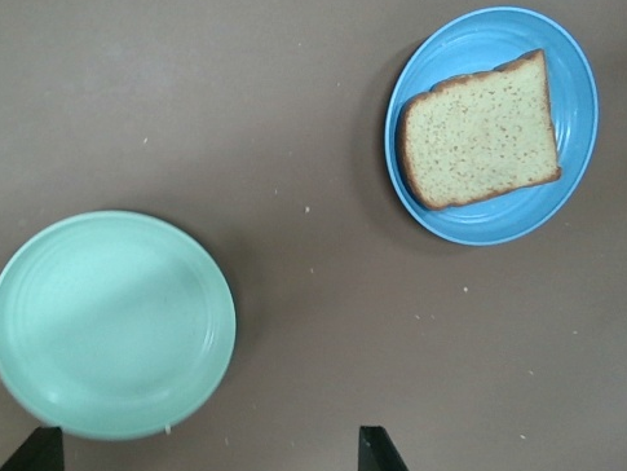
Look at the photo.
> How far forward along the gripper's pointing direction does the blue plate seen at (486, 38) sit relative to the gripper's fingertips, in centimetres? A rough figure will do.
28 centimetres.
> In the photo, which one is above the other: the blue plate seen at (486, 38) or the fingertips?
The blue plate seen at (486, 38).
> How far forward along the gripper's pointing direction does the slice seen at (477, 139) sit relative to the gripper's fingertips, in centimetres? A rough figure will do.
27 centimetres.
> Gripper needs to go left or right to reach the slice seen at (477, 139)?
Right.
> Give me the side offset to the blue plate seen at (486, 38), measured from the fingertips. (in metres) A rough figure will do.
Right 0.21 metres.
